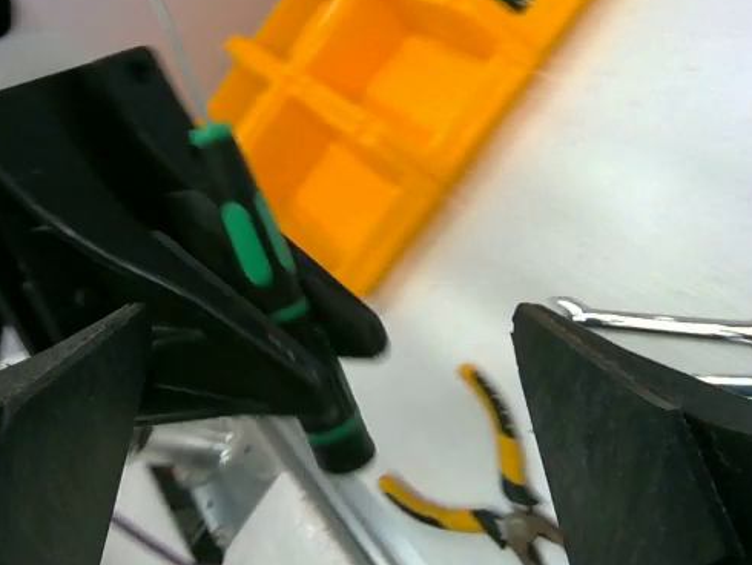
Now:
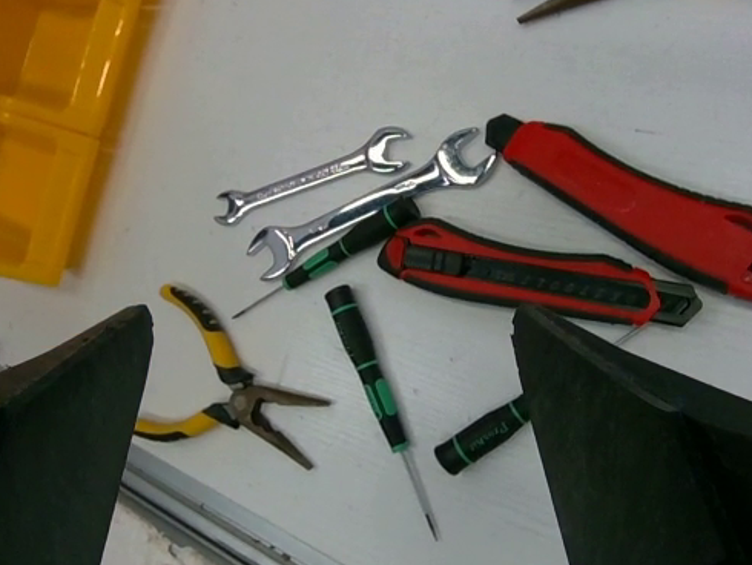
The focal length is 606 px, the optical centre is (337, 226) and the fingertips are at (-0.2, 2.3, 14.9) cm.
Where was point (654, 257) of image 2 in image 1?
out of view
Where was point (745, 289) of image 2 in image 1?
out of view
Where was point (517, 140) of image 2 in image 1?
out of view
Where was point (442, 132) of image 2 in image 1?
out of view
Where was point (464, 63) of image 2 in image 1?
out of view
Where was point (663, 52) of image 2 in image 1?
out of view
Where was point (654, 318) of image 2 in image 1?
out of view
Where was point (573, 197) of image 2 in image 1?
out of view
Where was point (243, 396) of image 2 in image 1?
[523, 521]
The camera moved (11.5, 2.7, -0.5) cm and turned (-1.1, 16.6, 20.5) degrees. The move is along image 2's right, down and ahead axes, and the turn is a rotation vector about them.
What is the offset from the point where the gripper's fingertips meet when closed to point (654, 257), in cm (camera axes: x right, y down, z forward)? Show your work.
Same point in image 1: out of view, so can't triangulate
Depth by eye ≈ 27.6 cm
Right of the camera ≈ 14.6 cm
Down from the camera ≈ 1.4 cm
From the fingertips = (right, down, depth) − fingertips = (14.6, 1.4, 27.6) − (-0.2, 2.3, 14.9) = (14.8, -0.9, 12.7) cm
Between the fingers? no
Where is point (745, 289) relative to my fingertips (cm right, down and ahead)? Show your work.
Same point in image 1: out of view, so can't triangulate
Depth by eye ≈ 25.3 cm
Right of the camera ≈ 17.3 cm
Down from the camera ≈ 2.7 cm
From the fingertips = (right, down, depth) − fingertips = (17.3, 2.7, 25.3) − (-0.2, 2.3, 14.9) = (17.5, 0.4, 10.4) cm
Between the fingers? no
